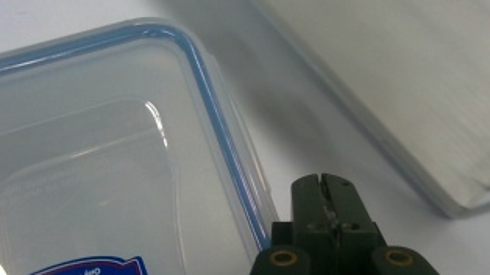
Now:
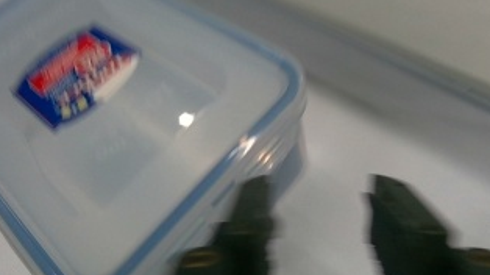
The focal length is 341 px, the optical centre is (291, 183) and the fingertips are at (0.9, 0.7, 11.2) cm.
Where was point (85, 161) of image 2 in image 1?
out of view
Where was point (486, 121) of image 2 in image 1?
[387, 179]
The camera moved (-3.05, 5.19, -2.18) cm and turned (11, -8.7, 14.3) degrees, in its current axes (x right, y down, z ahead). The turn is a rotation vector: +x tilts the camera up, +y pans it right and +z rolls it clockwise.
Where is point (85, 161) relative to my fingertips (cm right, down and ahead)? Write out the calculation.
Match in image 1: out of view, so can't triangulate
Estimated depth ≈ 13.0 cm
Right of the camera = (x - centre x) × depth / focal length = (85 - 291) × 13.0 / 341 = -7.9 cm
Down from the camera = (y - centre y) × depth / focal length = (161 - 183) × 13.0 / 341 = -0.8 cm
Offset = (right, down, depth) - fingertips = (-7.9, -0.8, 13.0) - (0.9, 0.7, 11.2) = (-8.8, -1.5, 1.8) cm
Between the fingers? no
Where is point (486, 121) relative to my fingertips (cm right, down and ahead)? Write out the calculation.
Match in image 1: (387, 179)
Lens distortion: small
Corrected for the turn = (387, 179) rotated by (-11, 8.7, -14.3) degrees = (451, 214)
Disparity in y = 214 - 121 = 93 px
Pixels from centre = 214 - 183 = 31 px
Depth = (focal length × move down - pixels from centre × move ahead) / disparity = (341 × 5.19 - 31 × (-2.18)) / 93 = (1769.79 - (-67.58)) / 93 = 1837.37 / 93 = 19.8 cm
Right of the camera = (x - centre x) × depth / focal length = (486 - 291) × 19.8 / 341 = 11.3 cm
Down from the camera = (y - centre y) × depth / focal length = (121 - 183) × 19.8 / 341 = -3.6 cm
Offset = (right, down, depth) - fingertips = (11.3, -3.6, 19.8) - (0.9, 0.7, 11.2) = (10.4, -4.3, 8.6) cm
Between the fingers? no
